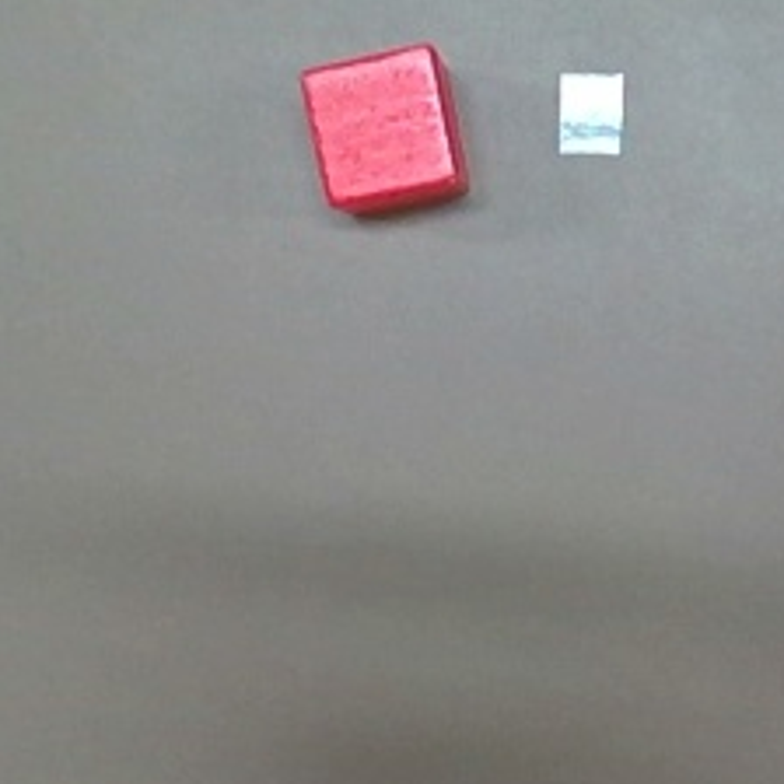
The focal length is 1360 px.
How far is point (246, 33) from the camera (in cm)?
52.8
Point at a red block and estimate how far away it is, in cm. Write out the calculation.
Position in the image: (383, 120)
Edges: (370, 57), (400, 208)
Apparent span = √((400 - 370)² + (208 - 57)²) = 154 px
Real span ≈ 5.3 cm
Depth = focal length × real span / apparent span = 1360 × 5.3 / 154 = 46.8 cm
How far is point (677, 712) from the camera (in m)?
0.583
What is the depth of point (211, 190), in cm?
54.2
